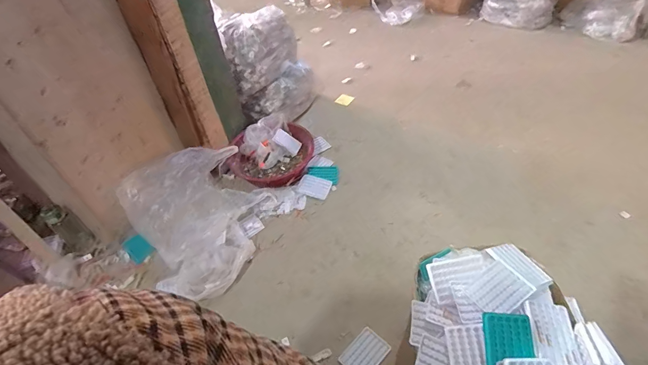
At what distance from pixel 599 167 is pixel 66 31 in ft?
6.389

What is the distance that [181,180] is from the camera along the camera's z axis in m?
1.331

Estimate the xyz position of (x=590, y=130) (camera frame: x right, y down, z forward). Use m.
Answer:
(1.210, -0.236, 1.683)

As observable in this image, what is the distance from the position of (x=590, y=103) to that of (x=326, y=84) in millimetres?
1341

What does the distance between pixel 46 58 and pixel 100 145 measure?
289 mm

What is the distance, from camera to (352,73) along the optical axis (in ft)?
6.982

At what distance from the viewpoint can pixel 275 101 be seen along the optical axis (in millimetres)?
1718

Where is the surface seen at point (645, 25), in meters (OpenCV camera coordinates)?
(1.787, -0.872, 2.062)

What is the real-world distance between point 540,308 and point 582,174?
3.123 ft

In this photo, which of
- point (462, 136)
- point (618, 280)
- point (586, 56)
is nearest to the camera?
point (618, 280)

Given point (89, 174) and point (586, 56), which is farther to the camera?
point (586, 56)

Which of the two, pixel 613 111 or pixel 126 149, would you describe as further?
pixel 613 111

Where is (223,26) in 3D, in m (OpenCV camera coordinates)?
(-0.423, -0.659, 1.564)

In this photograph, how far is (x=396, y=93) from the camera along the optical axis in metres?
1.934

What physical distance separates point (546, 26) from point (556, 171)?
1301mm

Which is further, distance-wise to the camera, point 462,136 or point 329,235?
point 462,136

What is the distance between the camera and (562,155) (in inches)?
61.33

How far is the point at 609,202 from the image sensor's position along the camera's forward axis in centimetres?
135.1

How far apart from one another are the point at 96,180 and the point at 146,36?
512 mm

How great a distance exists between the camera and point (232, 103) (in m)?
1.584

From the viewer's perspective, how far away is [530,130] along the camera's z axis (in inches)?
66.96

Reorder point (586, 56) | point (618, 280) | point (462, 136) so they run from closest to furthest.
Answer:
point (618, 280) < point (462, 136) < point (586, 56)

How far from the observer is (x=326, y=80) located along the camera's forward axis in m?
2.103
